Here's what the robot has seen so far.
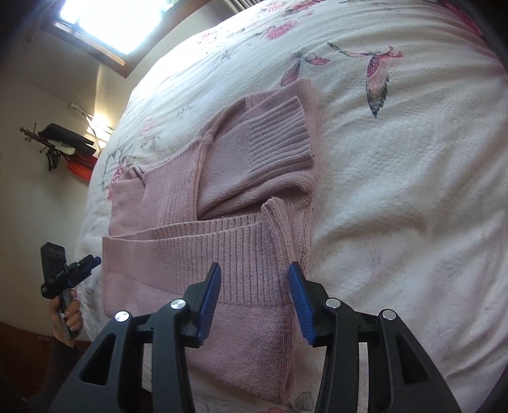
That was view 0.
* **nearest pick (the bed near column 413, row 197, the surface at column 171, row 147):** bed near column 413, row 197
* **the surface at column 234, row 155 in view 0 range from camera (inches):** 9.1
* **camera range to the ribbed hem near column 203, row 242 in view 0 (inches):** 7.2
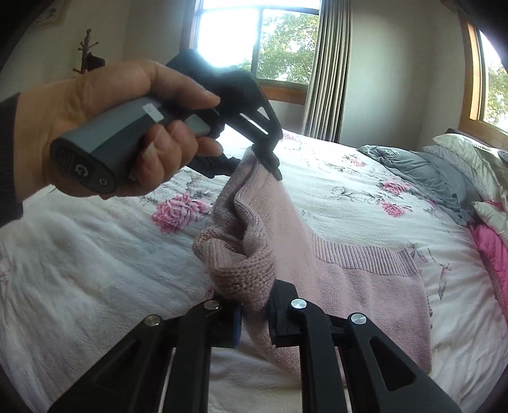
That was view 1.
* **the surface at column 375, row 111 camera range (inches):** 54.6
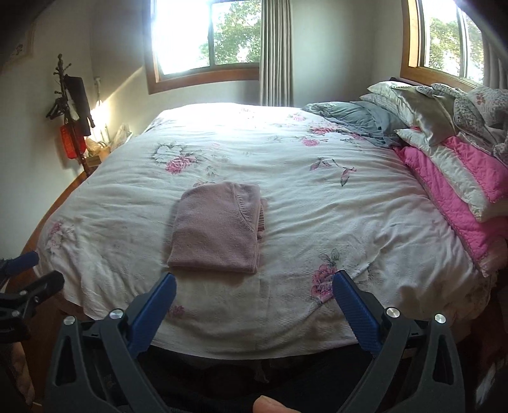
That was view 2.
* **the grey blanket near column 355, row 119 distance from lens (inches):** 40.3
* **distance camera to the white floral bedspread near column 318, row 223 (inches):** 19.6
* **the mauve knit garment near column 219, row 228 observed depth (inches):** 18.0
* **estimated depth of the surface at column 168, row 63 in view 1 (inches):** 4.5
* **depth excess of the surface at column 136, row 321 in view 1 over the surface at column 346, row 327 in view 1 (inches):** 4.4
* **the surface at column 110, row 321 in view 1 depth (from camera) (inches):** 6.5
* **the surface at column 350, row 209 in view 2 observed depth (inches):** 21.2
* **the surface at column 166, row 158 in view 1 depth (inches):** 4.4
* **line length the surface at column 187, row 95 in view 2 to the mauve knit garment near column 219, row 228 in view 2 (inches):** 85.2
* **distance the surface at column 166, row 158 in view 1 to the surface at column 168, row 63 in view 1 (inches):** 3.6
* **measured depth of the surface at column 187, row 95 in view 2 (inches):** 74.5
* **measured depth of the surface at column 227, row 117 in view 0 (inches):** 9.8
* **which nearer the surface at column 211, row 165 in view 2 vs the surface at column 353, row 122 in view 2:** surface at column 211, row 165 in view 2
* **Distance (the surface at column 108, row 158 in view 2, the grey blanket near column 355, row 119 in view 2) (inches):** 58.0
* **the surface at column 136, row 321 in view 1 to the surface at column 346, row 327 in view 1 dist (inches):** 8.8
